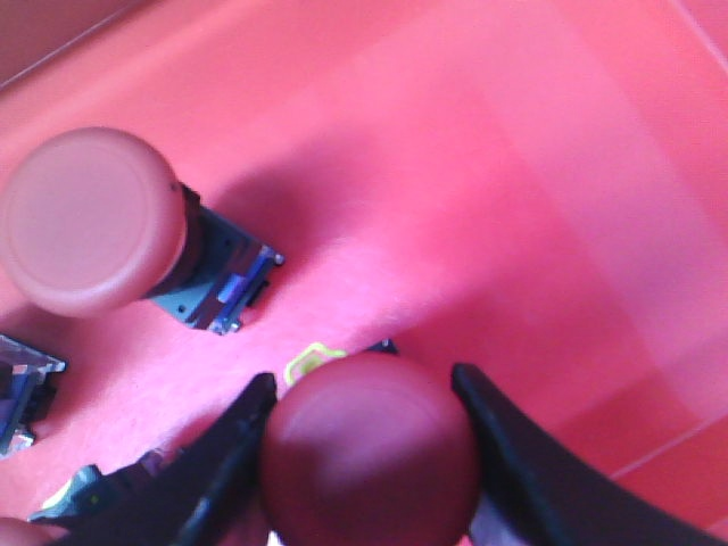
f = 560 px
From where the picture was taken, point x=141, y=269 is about 105mm away.
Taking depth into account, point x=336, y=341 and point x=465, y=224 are 54mm apart.
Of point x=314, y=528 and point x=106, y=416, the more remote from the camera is point x=106, y=416.
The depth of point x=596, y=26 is 179mm.
